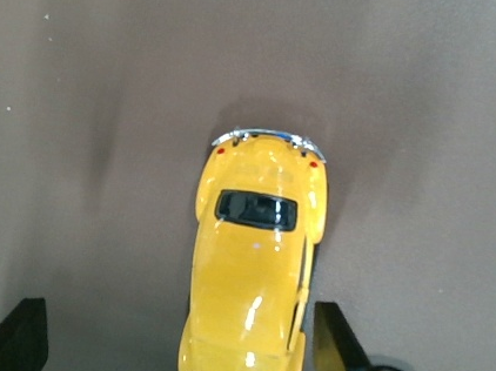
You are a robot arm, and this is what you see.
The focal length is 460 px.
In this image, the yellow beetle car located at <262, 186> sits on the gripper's right.
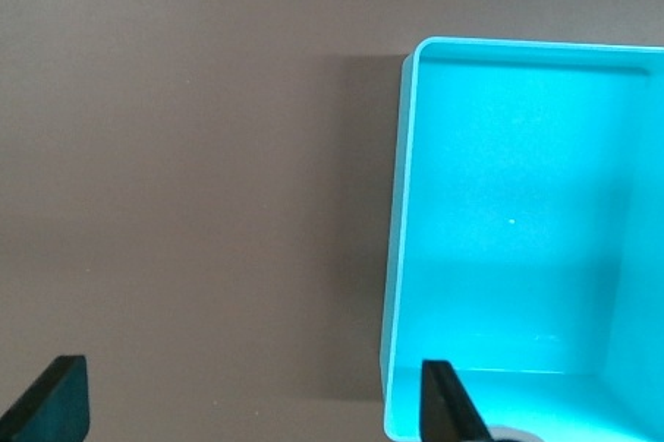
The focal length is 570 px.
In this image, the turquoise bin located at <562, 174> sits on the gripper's right.
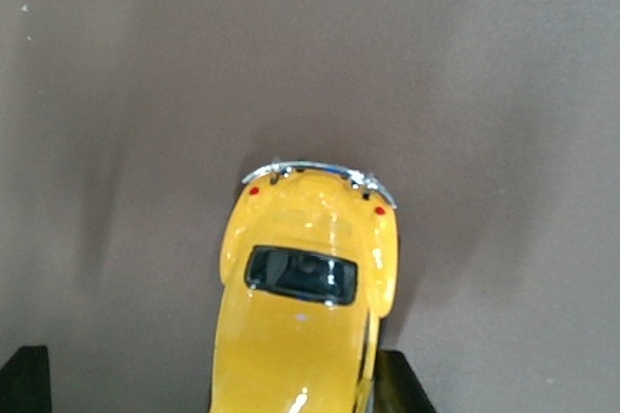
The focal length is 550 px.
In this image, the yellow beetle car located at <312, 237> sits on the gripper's right.
